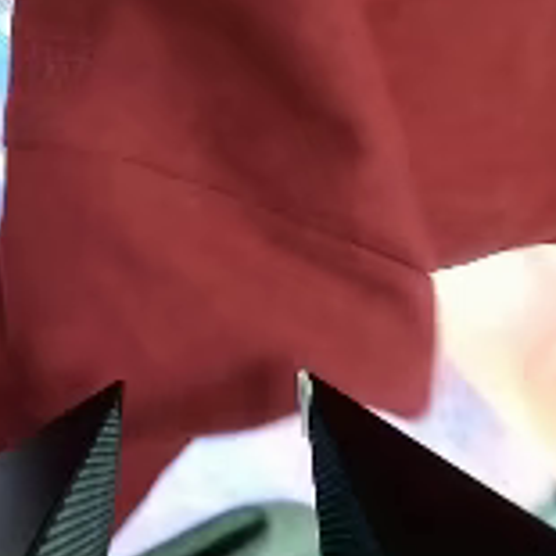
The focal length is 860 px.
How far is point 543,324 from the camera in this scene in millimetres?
305

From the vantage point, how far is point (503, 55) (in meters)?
0.240

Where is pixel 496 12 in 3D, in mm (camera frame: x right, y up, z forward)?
(57, 70, 232)

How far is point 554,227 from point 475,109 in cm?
4.7

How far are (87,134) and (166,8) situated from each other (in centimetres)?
3.3

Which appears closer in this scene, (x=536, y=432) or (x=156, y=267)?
(x=156, y=267)

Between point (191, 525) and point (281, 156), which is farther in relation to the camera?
point (191, 525)

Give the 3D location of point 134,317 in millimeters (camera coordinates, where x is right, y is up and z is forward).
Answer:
(-34, -9, 204)

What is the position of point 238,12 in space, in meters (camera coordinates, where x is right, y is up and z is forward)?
(-0.008, 0.057, 0.184)

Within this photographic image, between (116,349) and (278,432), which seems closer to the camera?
(116,349)

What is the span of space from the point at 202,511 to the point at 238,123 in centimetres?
14.5

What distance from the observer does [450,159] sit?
250 millimetres

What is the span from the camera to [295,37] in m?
0.186

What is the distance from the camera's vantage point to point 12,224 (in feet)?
0.640

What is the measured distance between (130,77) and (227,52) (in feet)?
0.075

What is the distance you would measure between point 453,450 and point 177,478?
0.104 m

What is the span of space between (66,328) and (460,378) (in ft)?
0.507

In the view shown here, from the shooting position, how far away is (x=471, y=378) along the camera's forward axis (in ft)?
0.998

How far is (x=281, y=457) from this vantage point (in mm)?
288

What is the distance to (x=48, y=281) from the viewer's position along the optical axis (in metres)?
0.196

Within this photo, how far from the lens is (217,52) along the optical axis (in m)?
0.192
